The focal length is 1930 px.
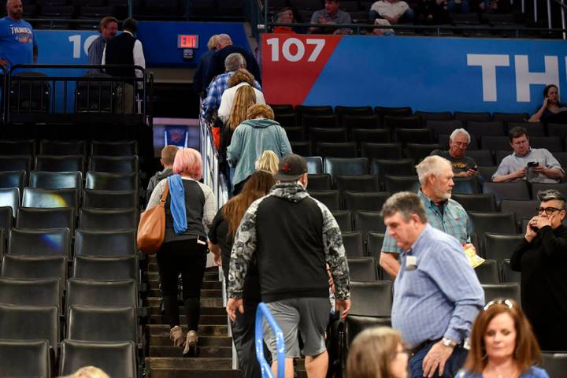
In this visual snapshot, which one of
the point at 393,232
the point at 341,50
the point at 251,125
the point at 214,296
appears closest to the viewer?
the point at 393,232

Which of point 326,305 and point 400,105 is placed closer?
point 326,305

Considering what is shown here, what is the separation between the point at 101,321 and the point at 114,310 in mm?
116

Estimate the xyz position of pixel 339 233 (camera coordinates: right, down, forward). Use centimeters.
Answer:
(28, 22, 966)

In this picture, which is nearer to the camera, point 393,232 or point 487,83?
point 393,232

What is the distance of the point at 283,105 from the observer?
21.9m

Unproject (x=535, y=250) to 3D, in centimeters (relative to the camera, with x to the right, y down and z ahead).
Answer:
(148, 36, 1136)

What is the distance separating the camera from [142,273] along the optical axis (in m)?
15.1

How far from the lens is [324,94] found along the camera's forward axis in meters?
22.9

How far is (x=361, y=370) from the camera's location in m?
5.95

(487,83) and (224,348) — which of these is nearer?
(224,348)

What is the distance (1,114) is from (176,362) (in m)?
8.64

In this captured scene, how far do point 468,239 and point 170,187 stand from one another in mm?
3211

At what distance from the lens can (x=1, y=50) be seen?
22.1 meters

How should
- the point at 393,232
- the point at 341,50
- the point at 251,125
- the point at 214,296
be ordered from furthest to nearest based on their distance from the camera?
the point at 341,50 > the point at 214,296 > the point at 251,125 > the point at 393,232

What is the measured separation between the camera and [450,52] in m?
23.2

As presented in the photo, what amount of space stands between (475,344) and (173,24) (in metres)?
19.9

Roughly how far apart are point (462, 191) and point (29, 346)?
6375 mm

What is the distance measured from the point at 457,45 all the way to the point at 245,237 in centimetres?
1400

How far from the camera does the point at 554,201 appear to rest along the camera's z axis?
11391mm

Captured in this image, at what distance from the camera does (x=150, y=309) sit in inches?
598

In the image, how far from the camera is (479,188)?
17344 millimetres

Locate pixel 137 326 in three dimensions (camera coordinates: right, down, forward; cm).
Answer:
(-98, 92, 1292)
